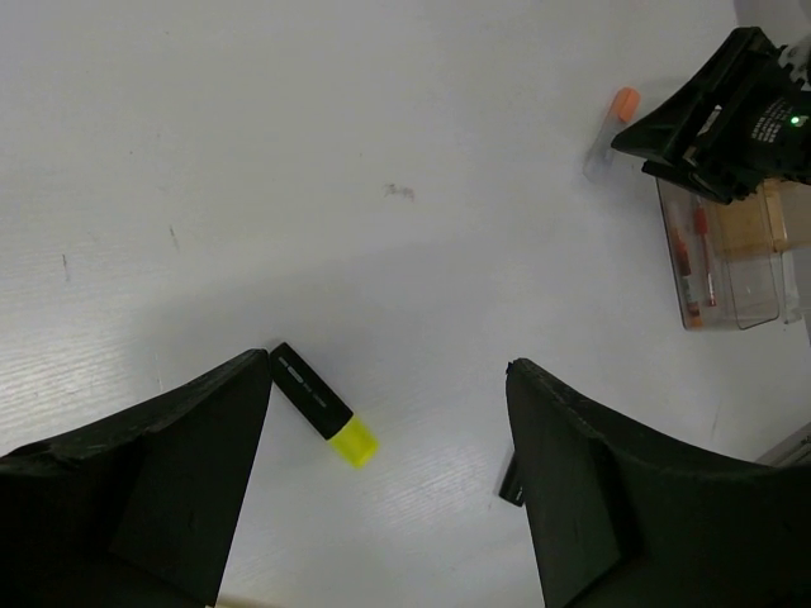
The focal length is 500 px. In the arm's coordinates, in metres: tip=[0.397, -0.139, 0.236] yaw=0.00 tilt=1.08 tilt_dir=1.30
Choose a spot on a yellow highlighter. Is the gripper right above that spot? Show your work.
Yellow highlighter: at (323, 405)
Spot straight below the gripper: (255, 369)
Offset right in the picture ≈ 0.046 m
Offset up in the picture ≈ -0.024 m
Picture right, in the arm's axes = (cos(yaw), sin(yaw)) = (cos(0.00), sin(0.00)) = (1.000, 0.000)
Picture up, in the arm's axes = (-sin(yaw), cos(yaw)) = (0.000, 1.000)
Move = offset right · picture right + offset up · picture up = 0.046 · (1.000, 0.000) + (-0.024) · (0.000, 1.000) = (0.046, -0.024) m
Goal = tip + move = (0.397, -0.139) + (0.046, -0.024) = (0.443, -0.163) m
Distance to move = √(0.046² + (-0.024)²) = 0.052 m
Lined up (within 0.02 m)? 0.052 ≥ 0.02, so no
